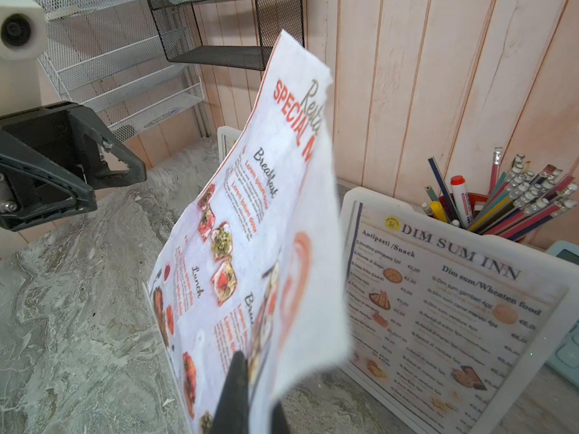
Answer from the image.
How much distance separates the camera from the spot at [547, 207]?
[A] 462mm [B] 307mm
[B] 307mm

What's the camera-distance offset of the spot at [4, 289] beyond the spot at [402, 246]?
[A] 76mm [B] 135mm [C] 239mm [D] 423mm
[C] 239mm

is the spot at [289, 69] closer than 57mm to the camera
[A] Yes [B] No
[B] No

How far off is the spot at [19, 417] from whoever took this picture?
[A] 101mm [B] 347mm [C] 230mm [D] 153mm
[B] 347mm

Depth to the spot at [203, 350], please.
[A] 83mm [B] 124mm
[B] 124mm

